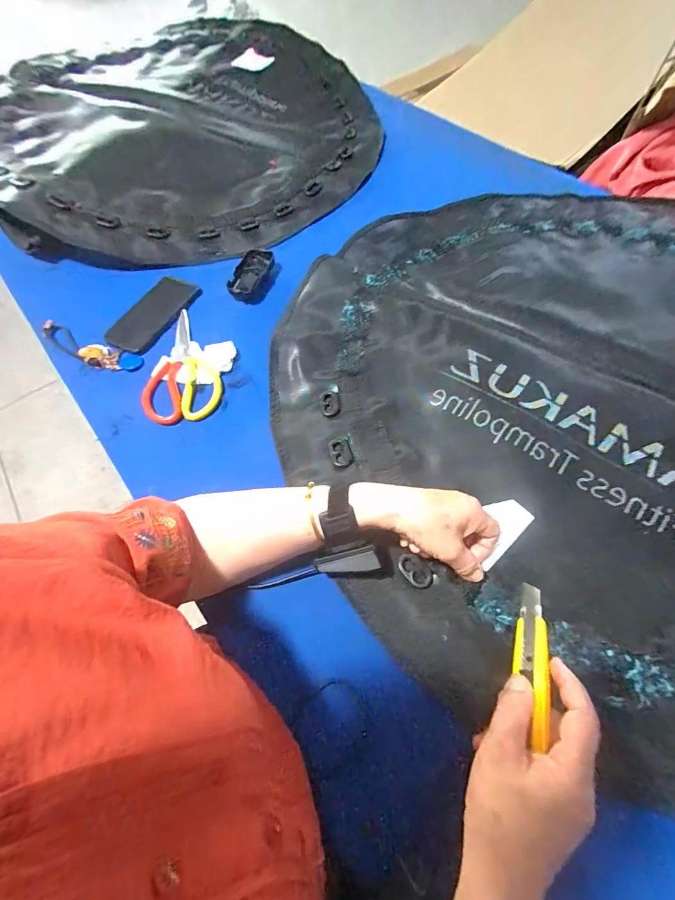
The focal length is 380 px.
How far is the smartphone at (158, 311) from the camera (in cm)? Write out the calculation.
Opposite edges: (118, 349), (187, 282)
Physical span across the view ≈ 16.0 cm
Apparent span = √((187 - 118)² + (349 - 282)²) = 96 px
Depth = focal length · physical span / apparent span = 380 · 16.0 / 96 = 63.3 cm
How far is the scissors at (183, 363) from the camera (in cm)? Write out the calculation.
Opposite edges: (189, 322), (143, 413)
Physical span across the view ≈ 15.2 cm
Apparent span = √((189 - 143)² + (413 - 322)²) = 102 px
Depth = focal length · physical span / apparent span = 380 · 15.2 / 102 = 56.6 cm
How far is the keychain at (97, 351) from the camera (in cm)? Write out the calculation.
Opposite edges: (41, 328), (141, 368)
Physical span across the view ≈ 17.0 cm
Apparent span = √((141 - 41)² + (368 - 328)²) = 108 px
Depth = focal length · physical span / apparent span = 380 · 17.0 / 108 = 59.8 cm
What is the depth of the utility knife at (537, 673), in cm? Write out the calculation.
Opposite edges: (525, 583), (535, 753)
Physical span across the view ≈ 15.0 cm
Apparent span = √((535 - 525)² + (753 - 583)²) = 170 px
Depth = focal length · physical span / apparent span = 380 · 15.0 / 170 = 33.5 cm
